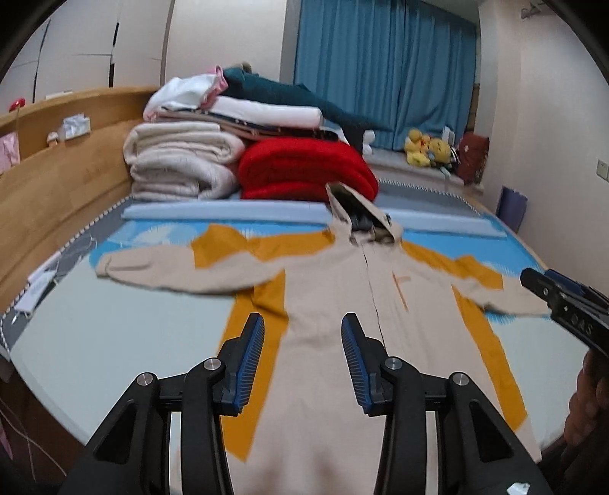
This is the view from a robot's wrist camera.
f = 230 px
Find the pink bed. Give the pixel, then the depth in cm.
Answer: I don't see any pink bed in this image.
